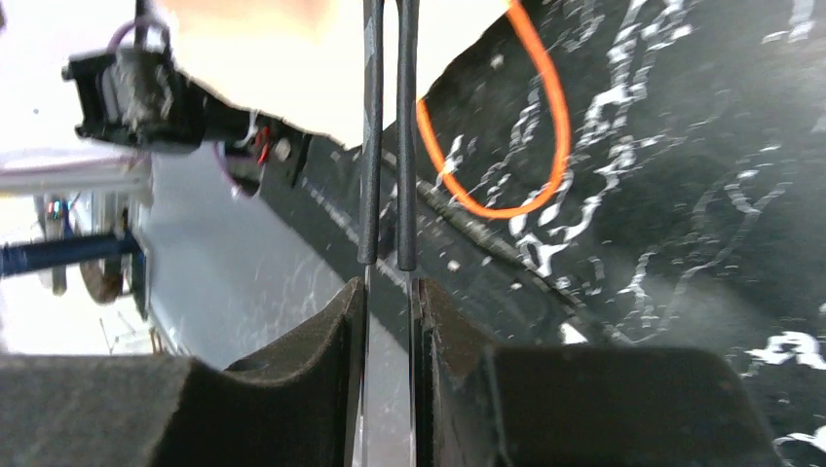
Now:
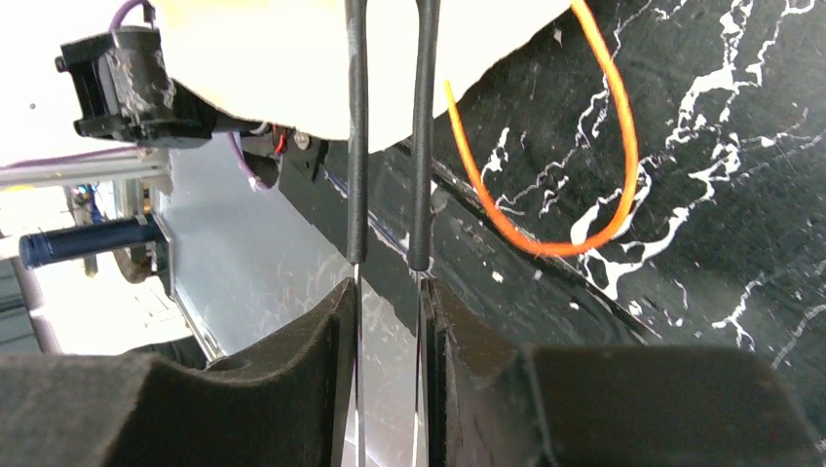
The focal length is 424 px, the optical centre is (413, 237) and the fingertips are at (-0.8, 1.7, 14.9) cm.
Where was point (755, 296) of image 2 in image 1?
[650, 264]
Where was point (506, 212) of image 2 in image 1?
[462, 207]
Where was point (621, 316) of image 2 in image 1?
[554, 293]
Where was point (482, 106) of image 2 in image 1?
[441, 117]
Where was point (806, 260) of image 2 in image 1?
[680, 233]
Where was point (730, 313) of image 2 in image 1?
[632, 280]
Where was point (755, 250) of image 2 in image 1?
[646, 227]
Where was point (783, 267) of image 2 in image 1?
[665, 239]
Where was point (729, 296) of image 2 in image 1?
[630, 266]
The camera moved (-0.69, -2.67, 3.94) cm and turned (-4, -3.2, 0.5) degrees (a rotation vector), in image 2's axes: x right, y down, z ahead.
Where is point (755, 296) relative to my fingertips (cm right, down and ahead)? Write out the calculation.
Same point in image 1: (650, 264)
Lens distortion: small
With the camera's turn undone = (650, 264) rotated by (4, 3.2, -0.5) degrees = (682, 233)
Shift in x = 682 - 755 = -73 px
Pixels from centre = 682 - 413 = 269 px
Depth = (focal length * move right - pixels from centre * move ahead) / shift = (424 * (-0.69) - 269 * 3.94) / (-73) = (-292.56 - 1059.86) / (-73) = -1352.42 / (-73) = 18.5 cm
Right of the camera ~ 15.2 cm
Down from the camera ~ 2.6 cm
From the fingertips = (right, down, depth) - fingertips = (15.2, 2.6, 18.5) - (-0.8, 1.7, 14.9) = (16.0, 0.9, 3.6) cm
Is that point where the fingertips would close? no
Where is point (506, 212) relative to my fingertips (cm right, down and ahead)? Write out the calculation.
Same point in image 1: (462, 207)
Lens distortion: small
With the camera's turn undone = (462, 207) rotated by (4, 3.2, -0.5) degrees = (486, 176)
Shift in y = 176 - 212 = -36 px
Pixels from centre = 176 - 237 = -61 px
Depth = (focal length * move down - pixels from centre * move ahead) / shift = (424 * (-2.67) - (-61) * 3.94) / (-36) = (-1132.08 - (-240.34)) / (-36) = -891.74 / (-36) = 24.8 cm
Right of the camera = (x - centre x) * depth / focal length = (506 - 413) * 24.8 / 424 = 5.4 cm
Down from the camera = (y - centre y) * depth / focal length = (212 - 237) * 24.8 / 424 = -1.5 cm
From the fingertips = (right, down, depth) - fingertips = (5.4, -1.5, 24.8) - (-0.8, 1.7, 14.9) = (6.2, -3.2, 9.9) cm
Is that point where the fingertips would close? no
